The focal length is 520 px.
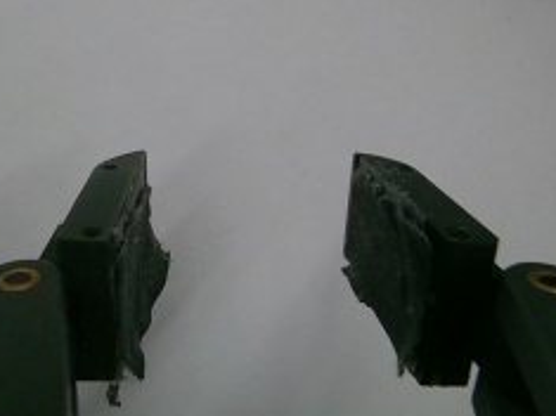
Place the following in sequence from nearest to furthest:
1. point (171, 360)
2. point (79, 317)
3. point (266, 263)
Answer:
point (79, 317) < point (171, 360) < point (266, 263)

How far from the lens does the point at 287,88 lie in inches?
6.88

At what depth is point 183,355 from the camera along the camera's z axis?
0.129m

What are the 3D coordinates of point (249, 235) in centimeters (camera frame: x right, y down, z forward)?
(-0.9, 0.8, 14.8)

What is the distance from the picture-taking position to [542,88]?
8.80 inches

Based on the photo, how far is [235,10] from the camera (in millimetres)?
180

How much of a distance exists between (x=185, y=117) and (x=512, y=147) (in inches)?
4.84

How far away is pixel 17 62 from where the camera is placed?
142 mm

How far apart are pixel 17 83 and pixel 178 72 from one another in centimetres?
5.0

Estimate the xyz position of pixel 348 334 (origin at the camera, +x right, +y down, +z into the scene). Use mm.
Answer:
(19, 35, 148)

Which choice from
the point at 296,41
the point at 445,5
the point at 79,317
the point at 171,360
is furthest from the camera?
the point at 445,5

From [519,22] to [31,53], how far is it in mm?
203

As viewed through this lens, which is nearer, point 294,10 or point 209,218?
point 209,218

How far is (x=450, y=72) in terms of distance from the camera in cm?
20.8

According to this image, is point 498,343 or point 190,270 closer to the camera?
point 498,343

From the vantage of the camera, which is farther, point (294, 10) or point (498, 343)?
point (294, 10)

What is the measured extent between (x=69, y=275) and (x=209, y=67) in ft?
0.370

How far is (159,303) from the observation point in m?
0.131

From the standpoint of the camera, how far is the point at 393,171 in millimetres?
102

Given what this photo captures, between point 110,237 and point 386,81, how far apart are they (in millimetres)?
147

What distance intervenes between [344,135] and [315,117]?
0.037 ft

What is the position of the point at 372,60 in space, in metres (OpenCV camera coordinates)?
(0.034, -0.055, 0.195)

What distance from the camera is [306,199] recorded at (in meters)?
0.160
